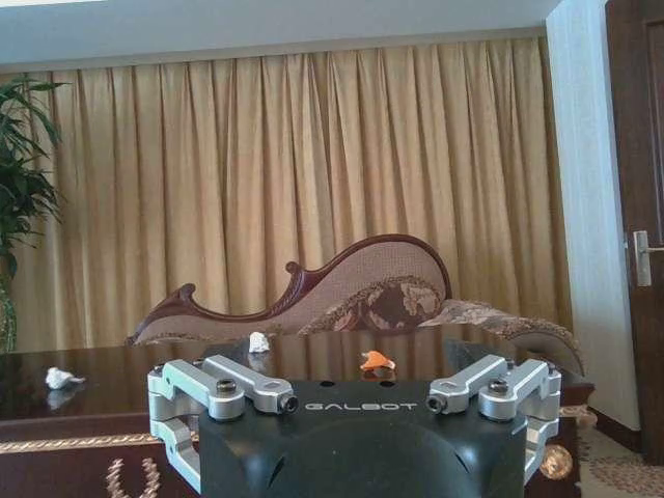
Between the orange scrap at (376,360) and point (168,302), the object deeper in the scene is point (168,302).
